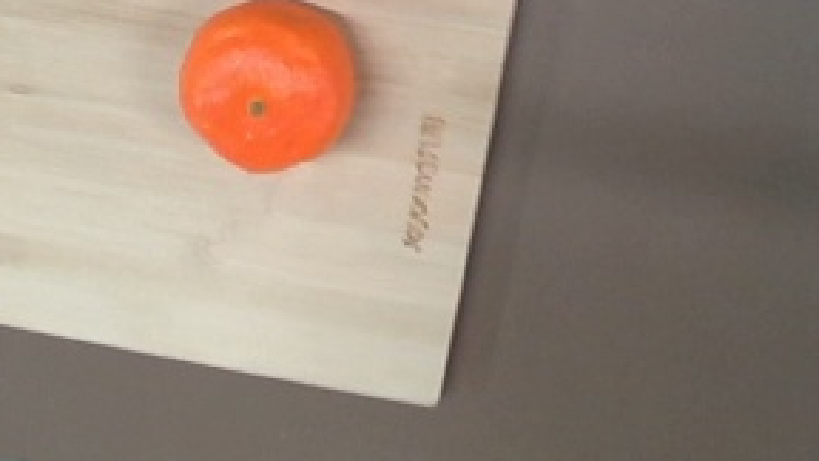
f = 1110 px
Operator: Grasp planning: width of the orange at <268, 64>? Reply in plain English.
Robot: I'd put it at 0.075 m.
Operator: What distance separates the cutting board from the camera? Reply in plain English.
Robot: It's about 0.545 m away.
